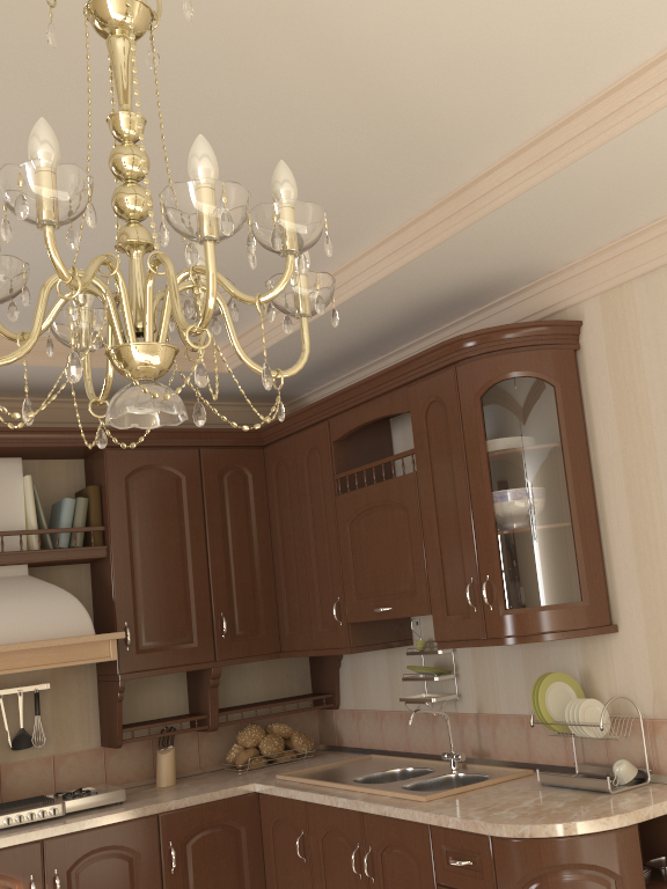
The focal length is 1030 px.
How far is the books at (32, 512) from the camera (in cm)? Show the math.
Edge pixels: (29, 475), (33, 550)
True size ≈ 30.5 cm
Size in pixels = sqrt((33 - 29)^2 + (550 - 475)^2) = 75 px
Distance from the camera = focal length * true size / size in pixels = 1030 * 30.5 / 75 = 418.9 cm
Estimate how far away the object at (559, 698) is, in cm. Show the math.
Edge pixels: (567, 674), (546, 726)
True size ≈ 18.0 cm
Size in pixels = sqrt((567 - 546)^2 + (726 - 674)^2) = 56 px
Distance from the camera = focal length * true size / size in pixels = 1030 * 18.0 / 56 = 331.1 cm
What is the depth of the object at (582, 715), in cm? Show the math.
Edge pixels: (583, 698), (583, 737)
True size ≈ 12.3 cm
Size in pixels = 737 - 698 = 39 px
Distance from the camera = focal length * true size / size in pixels = 1030 * 12.3 / 39 = 324.8 cm
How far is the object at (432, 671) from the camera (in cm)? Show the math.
Edge pixels: (406, 669), (452, 673)
True size ≈ 17.6 cm
Size in pixels = sqrt((452 - 406)^2 + (673 - 669)^2) = 46 px
Distance from the camera = focal length * true size / size in pixels = 1030 * 17.6 / 46 = 394.1 cm
